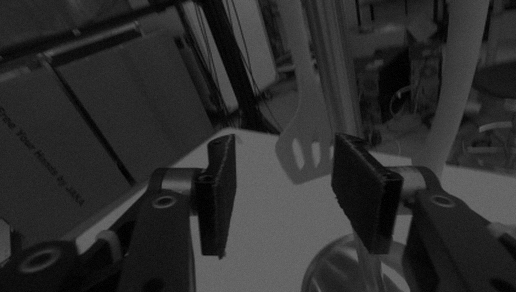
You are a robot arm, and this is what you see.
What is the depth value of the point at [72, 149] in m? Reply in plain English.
Maybe 1.61 metres.
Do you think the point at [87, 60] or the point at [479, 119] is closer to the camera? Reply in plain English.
That's the point at [479, 119].
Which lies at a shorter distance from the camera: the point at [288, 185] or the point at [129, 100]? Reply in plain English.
The point at [288, 185] is closer to the camera.
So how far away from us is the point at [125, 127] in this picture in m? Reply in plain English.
It's roughly 1.78 metres from the lens.
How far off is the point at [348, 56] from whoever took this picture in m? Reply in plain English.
0.14 metres.
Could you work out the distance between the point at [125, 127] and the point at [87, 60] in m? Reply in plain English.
About 0.46 metres.
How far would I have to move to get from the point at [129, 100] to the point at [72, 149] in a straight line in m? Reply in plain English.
About 0.46 metres apart.
